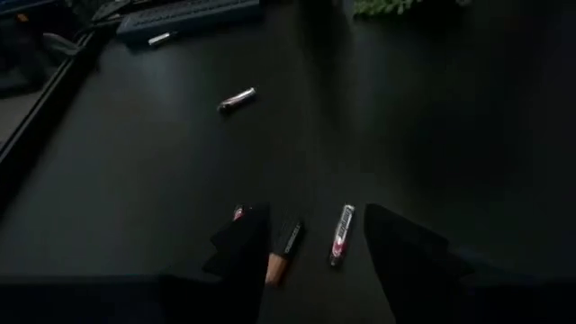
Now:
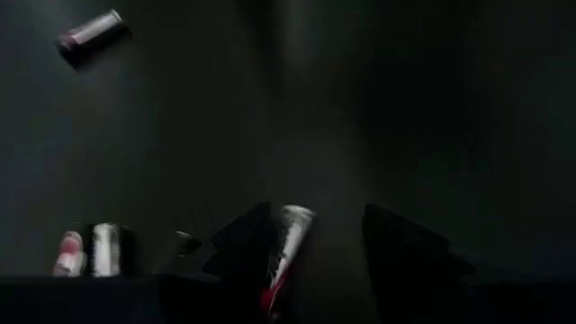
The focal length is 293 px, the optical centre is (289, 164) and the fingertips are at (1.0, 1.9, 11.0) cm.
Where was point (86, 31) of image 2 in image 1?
[236, 99]
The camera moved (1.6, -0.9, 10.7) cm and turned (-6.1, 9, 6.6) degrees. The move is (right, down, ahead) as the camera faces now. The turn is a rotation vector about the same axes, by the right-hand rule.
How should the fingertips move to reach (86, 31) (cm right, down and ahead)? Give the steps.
Same point in image 1: (236, 99)
Lens distortion: small
Corrected for the turn = (236, 99) rotated by (6.1, -9, -6.6) degrees = (175, 71)
Parallax in x = 175 - 86 = 89 px
Pixels from centre = 175 - 289 = -114 px
Depth = (focal length · move right - pixels from centre · move ahead) / parallax = (293 · 1.6 - (-114) · 10.7) / 89 = (468.8 - (-1219.8)) / 89 = 1688.6 / 89 = 19.0 cm
Right of the camera ≈ -13.4 cm
Down from the camera ≈ -8.8 cm
Offset = (right, down, depth) - fingertips = (-13.4, -8.8, 19.0) - (1.0, 1.9, 11.0) = (-14.4, -10.7, 8.0) cm
Is that point where the fingertips would close? no
